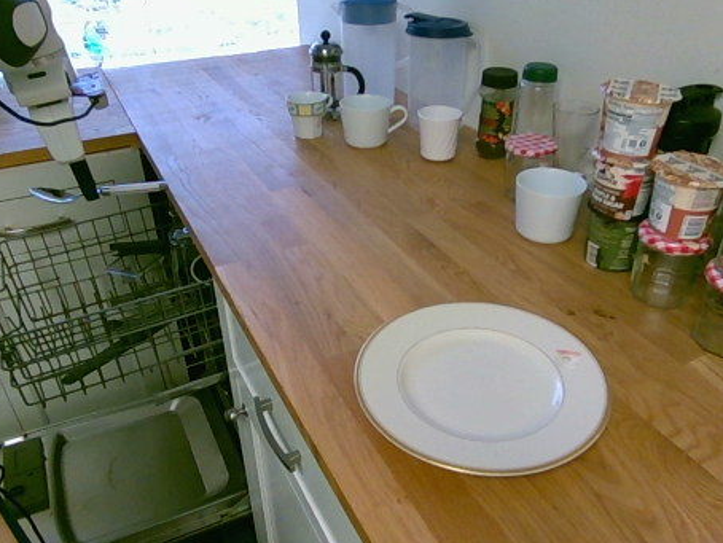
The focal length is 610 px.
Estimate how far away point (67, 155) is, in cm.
80.4
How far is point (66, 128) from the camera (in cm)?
78.9
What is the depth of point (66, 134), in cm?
79.2
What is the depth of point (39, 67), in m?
0.786
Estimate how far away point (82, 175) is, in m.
0.909
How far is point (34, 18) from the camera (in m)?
0.723
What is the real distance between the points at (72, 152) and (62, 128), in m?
0.033
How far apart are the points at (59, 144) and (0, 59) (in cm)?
12.6
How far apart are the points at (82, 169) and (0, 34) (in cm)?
25.2
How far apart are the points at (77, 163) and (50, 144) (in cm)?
10.4
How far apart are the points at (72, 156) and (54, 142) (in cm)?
2.7
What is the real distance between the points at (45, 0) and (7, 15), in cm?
11.4
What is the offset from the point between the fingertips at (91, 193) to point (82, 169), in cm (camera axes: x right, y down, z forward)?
0.6, -3.0, -4.1
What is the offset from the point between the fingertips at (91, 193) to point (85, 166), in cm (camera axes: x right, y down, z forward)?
1.1, -3.4, -4.2
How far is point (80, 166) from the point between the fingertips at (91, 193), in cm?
5.7
